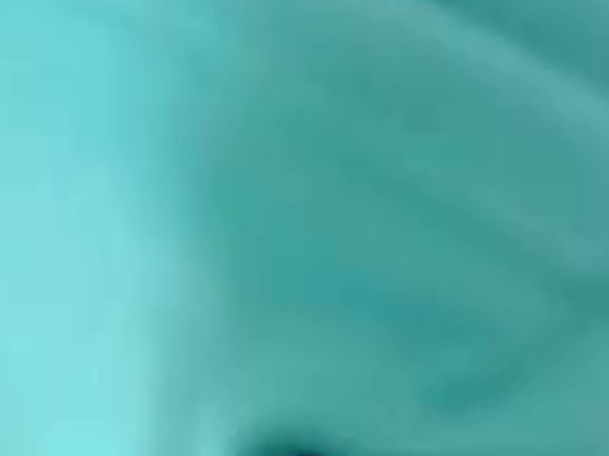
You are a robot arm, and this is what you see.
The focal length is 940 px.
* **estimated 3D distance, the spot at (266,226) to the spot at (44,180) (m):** 0.03
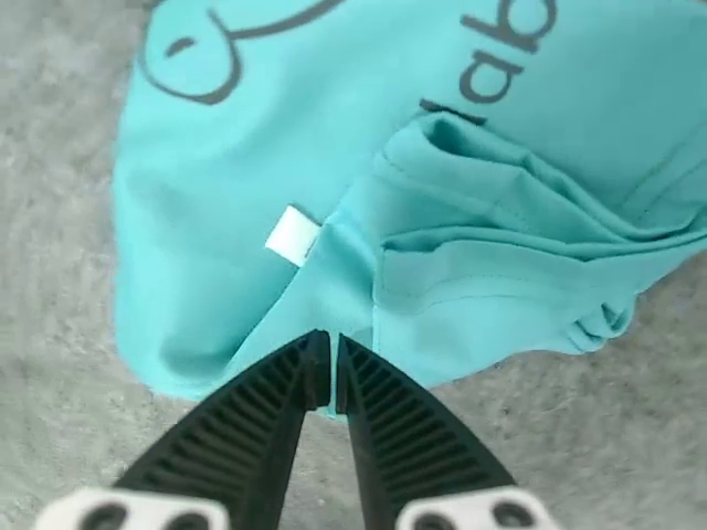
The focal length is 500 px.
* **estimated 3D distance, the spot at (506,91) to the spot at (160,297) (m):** 0.12
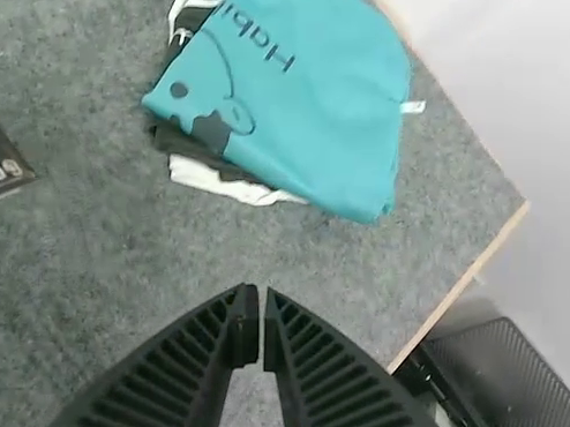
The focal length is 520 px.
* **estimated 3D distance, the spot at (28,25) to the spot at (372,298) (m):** 0.27
